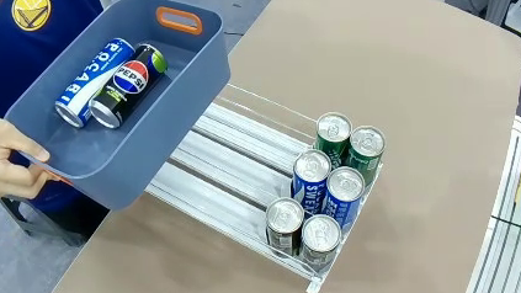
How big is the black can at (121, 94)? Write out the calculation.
Physical size ≈ 12.3 cm
Endpoints: (99, 121), (157, 50)
Size in pixels = √((157 − 99)² + (121 − 50)²) = 92 px
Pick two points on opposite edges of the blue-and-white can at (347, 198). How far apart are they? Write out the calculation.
Physical size ≈ 4.7 cm
Endpoints: (326, 192), (360, 202)
Size in pixels = √((360 − 326)² + (202 − 192)²) = 35 px
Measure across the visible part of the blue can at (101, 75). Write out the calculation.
Physical size ≈ 13.9 cm
Endpoints: (65, 120), (128, 43)
Size in pixels = √((128 − 65)² + (120 − 43)²) = 99 px
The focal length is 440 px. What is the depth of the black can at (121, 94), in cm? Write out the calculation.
Distance from the camera = focal length × physical size / size in pixels = 440 × 12.3 / 92 = 58.8 cm
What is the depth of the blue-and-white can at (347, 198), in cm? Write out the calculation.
Distance from the camera = focal length × physical size / size in pixels = 440 × 4.7 / 35 = 59.1 cm
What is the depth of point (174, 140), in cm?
55.3
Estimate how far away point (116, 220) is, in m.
0.755
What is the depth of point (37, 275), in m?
1.699
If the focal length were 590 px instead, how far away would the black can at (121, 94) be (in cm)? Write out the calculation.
Distance from the camera = focal length × physical size / size in pixels = 590 × 12.3 / 92 = 78.9 cm
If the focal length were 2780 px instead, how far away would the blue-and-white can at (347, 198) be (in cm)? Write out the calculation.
Distance from the camera = focal length × physical size / size in pixels = 2780 × 4.7 / 35 = 373.3 cm
